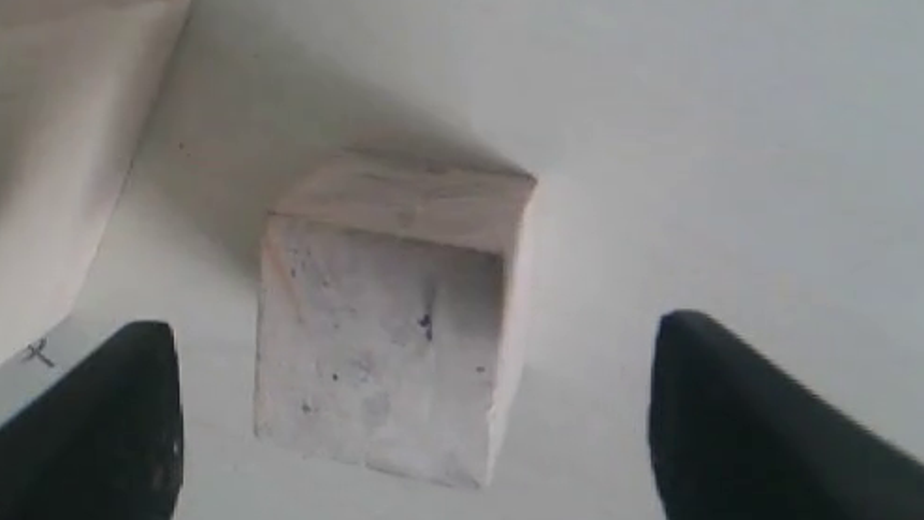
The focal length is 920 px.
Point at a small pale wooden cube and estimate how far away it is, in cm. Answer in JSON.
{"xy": [389, 305], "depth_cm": 13.7}
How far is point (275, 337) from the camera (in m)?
0.144
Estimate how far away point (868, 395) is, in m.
0.161
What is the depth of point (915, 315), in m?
0.156
